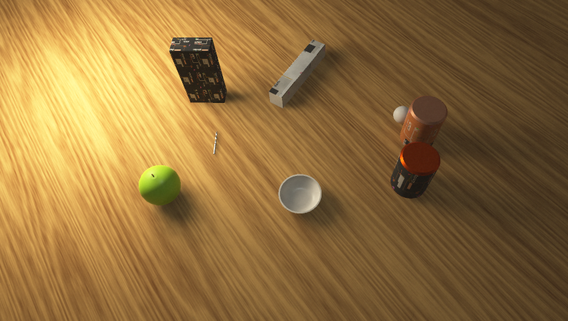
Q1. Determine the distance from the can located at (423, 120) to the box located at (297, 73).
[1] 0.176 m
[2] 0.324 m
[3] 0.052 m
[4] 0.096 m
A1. 2

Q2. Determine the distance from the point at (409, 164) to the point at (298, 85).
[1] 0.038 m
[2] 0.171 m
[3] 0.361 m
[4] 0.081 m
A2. 3

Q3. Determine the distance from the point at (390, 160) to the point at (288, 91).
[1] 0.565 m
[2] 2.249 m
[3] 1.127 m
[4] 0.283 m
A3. 4

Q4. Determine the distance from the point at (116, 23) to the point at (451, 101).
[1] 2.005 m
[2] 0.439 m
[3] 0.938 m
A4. 3

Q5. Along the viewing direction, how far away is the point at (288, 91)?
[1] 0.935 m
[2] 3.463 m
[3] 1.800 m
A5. 1

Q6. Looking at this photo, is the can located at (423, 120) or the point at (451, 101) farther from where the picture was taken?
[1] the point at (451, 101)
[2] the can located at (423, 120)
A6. 1

